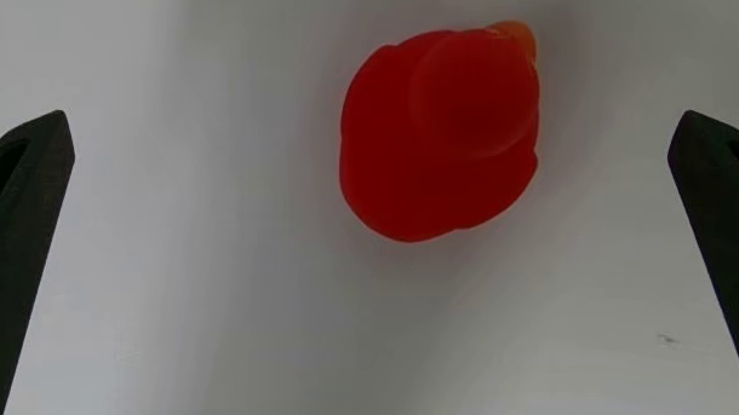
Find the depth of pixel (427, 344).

8.6in

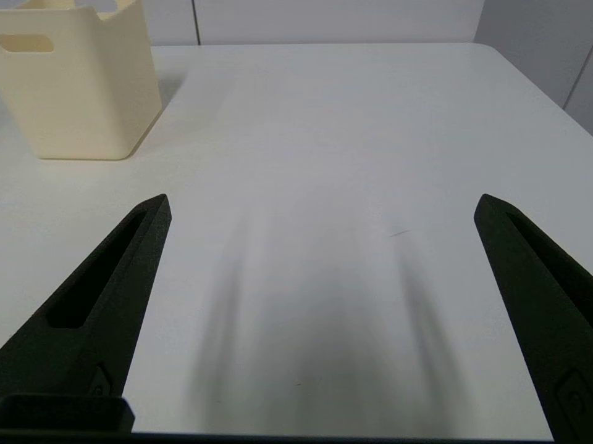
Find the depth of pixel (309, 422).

6.5in

